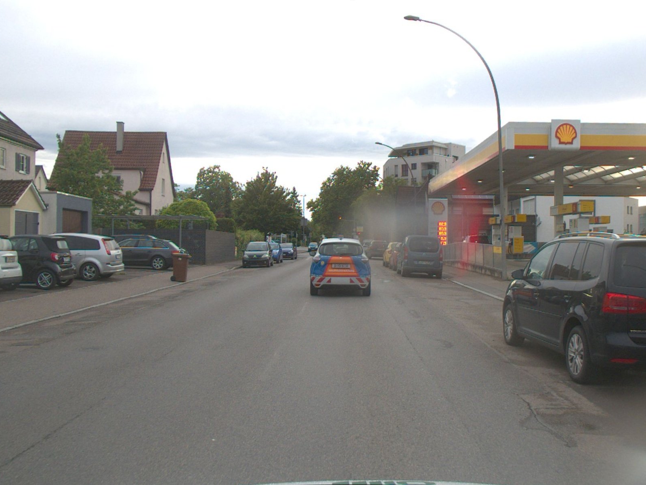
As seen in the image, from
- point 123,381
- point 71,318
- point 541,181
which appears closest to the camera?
point 123,381

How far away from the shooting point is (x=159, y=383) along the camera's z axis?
289 inches

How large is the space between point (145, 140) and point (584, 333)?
56.3 metres

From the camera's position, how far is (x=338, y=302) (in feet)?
55.7

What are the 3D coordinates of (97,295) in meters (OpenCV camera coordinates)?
(-6.47, 1.44, 19.01)

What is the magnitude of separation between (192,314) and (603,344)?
957 cm

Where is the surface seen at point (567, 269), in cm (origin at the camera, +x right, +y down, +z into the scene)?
(310, 33, 815)

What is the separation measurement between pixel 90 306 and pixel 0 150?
29326 millimetres

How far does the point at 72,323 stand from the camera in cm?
1326

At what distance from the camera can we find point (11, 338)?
11.2 meters

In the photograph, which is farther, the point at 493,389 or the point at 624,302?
the point at 493,389

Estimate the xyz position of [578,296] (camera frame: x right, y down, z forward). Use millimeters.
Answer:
(2957, 594, 7432)

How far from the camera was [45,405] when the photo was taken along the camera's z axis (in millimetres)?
6554

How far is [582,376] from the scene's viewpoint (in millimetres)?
7169

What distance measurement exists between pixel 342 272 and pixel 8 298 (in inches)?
338

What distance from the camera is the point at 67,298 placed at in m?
17.9

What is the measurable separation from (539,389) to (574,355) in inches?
39.7

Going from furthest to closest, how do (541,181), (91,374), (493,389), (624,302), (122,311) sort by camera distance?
(541,181), (122,311), (91,374), (493,389), (624,302)

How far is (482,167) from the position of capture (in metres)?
34.6

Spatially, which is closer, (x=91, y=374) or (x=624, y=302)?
(x=624, y=302)

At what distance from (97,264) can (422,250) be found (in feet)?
43.1

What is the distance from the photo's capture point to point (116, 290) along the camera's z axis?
68.7 ft

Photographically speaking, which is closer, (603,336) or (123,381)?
(603,336)
